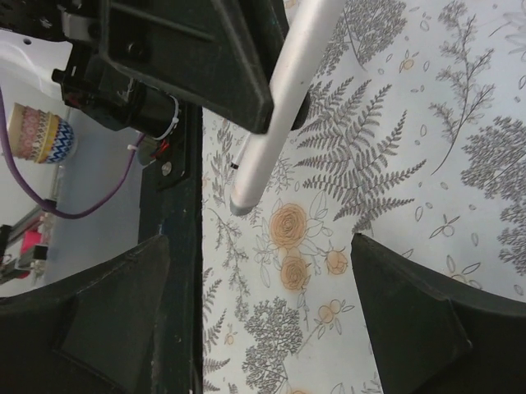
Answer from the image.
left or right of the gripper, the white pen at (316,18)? Relative to my fingers, the white pen at (316,18) is on my right.
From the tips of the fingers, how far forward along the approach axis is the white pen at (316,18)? The axial distance from the jaws to the white pen at (316,18) is 0.02 m.
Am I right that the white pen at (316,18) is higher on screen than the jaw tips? Yes.
